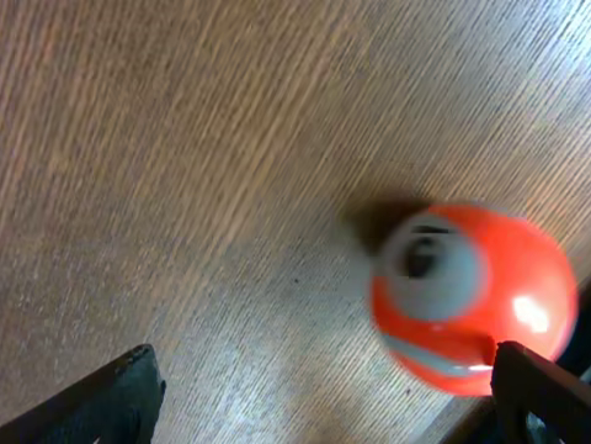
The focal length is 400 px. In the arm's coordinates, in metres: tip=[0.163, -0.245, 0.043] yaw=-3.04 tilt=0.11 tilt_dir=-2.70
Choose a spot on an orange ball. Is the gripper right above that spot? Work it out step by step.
Orange ball: at (473, 285)
Spot straight below the gripper: (314, 255)
Gap right in the image ~ 0.040 m
Gap up in the image ~ 0.011 m (as if seen from straight overhead; perspective puts the point's pixel below the landing spot)
Image right, in the arm's axes = (cos(yaw), sin(yaw)) = (cos(-3.04), sin(-3.04)) = (-0.995, -0.101)
Image up, in the arm's axes = (-sin(yaw), cos(yaw)) = (0.101, -0.995)
Move = gap right * image right + gap up * image up = 0.040 * (-0.995, -0.101) + 0.011 * (0.101, -0.995) = (-0.039, -0.015) m
Target = tip + move = (0.163, -0.245) + (-0.039, -0.015) = (0.124, -0.260) m
Distance to move = sqrt((-0.039)**2 + (-0.015)**2) = 0.042 m
Lined up (within 0.02 m)? 0.042 >= 0.02, so no
